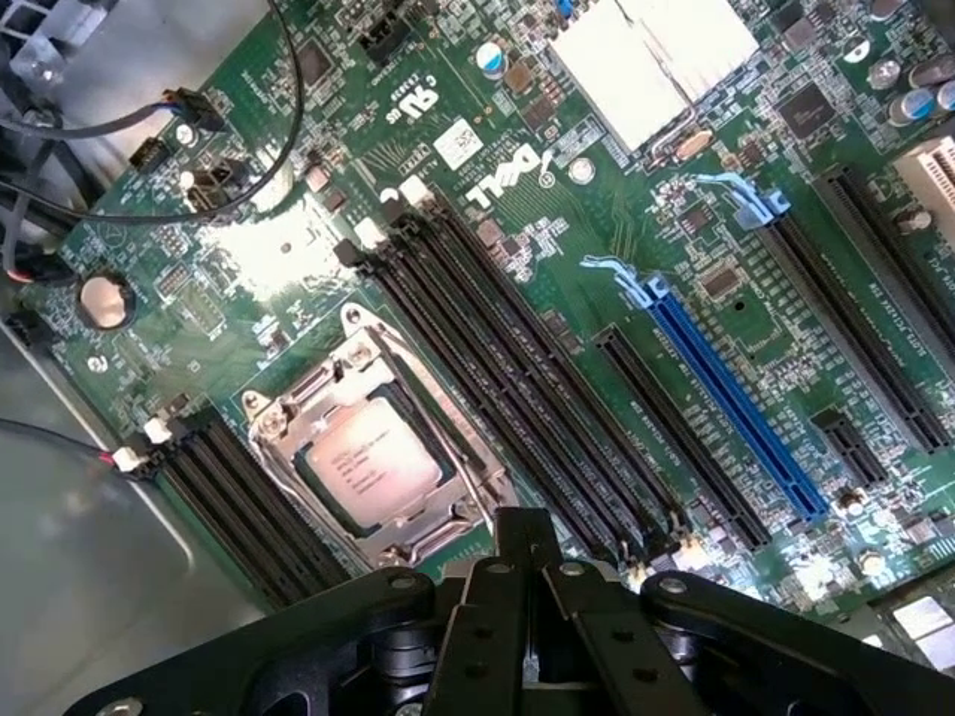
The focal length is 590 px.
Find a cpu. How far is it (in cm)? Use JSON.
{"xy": [370, 455], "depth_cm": 21.7}
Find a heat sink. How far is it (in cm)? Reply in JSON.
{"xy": [649, 61], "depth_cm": 16.9}
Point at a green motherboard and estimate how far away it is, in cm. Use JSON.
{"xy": [211, 254], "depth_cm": 22.0}
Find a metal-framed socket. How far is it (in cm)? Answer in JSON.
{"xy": [317, 391], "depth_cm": 21.9}
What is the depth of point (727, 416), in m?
0.195
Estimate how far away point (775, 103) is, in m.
0.174
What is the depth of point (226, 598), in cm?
24.5
